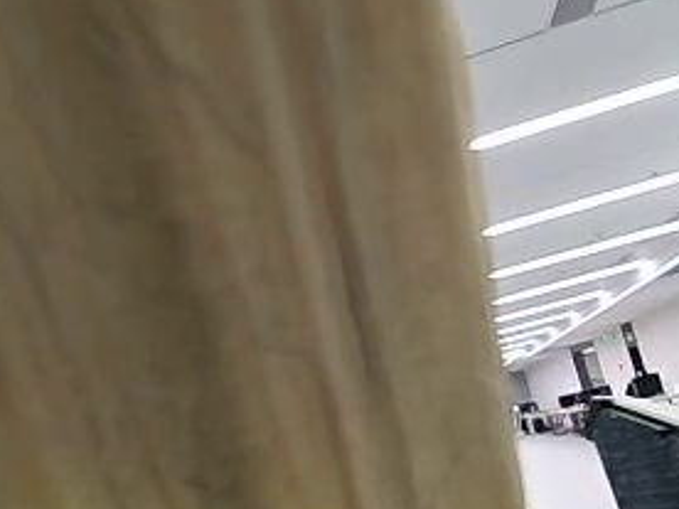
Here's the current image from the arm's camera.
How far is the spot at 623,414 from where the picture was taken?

I'd estimate 3.7 inches.

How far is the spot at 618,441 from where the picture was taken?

I'd estimate 3.8 inches.

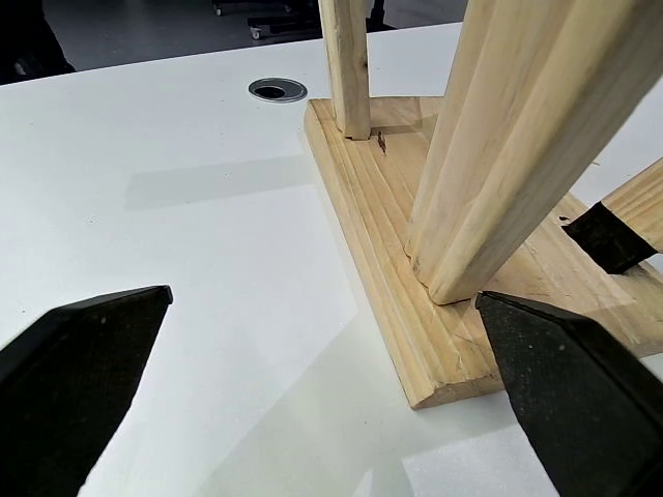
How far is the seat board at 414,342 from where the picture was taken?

I'd estimate 4.7 inches.

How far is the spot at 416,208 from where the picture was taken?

I'd estimate 4.9 inches.

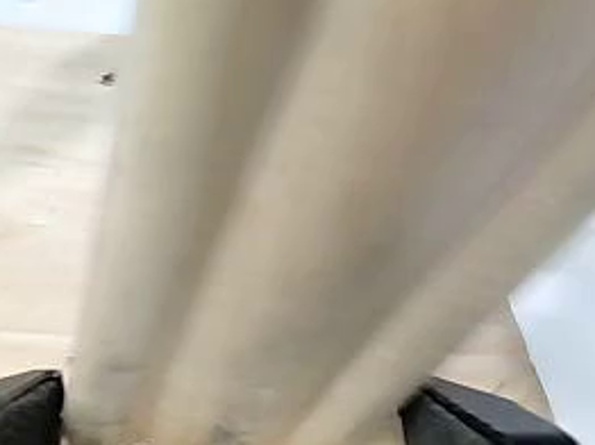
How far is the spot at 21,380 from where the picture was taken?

I'd estimate 3.3 inches.

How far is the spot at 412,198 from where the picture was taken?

I'd estimate 2.4 inches.

